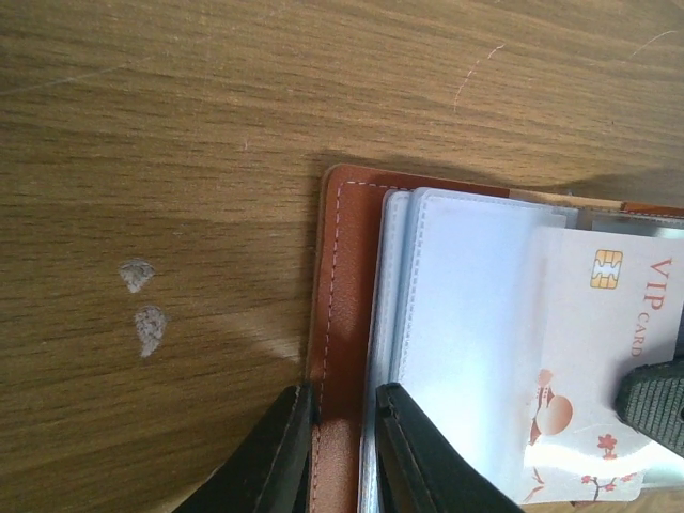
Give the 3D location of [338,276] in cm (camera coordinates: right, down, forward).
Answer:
(0.0, 0.3, 9.4)

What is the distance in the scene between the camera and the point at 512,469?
122 millimetres

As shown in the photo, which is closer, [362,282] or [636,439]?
[362,282]

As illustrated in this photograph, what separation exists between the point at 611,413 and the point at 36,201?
6.17 inches

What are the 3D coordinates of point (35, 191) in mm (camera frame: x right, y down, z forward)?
(-50, -11, 68)

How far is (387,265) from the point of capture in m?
0.095

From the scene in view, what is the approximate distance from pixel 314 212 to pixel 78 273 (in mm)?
46

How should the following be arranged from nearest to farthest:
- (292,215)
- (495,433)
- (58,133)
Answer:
1. (58,133)
2. (292,215)
3. (495,433)

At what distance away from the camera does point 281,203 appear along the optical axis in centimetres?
8.8

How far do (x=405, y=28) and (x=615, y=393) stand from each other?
4.74 inches

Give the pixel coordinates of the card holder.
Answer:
(333,321)

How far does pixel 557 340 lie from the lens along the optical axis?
120 millimetres

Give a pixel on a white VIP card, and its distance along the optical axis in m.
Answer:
(593,342), 0.122 m

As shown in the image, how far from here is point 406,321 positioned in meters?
0.098

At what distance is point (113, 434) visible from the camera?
7.9cm

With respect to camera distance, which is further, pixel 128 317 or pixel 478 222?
pixel 478 222

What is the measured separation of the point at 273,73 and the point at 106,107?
3.1 cm

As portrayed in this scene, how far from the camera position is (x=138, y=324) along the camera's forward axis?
7.8cm

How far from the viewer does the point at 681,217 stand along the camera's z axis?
13.0cm
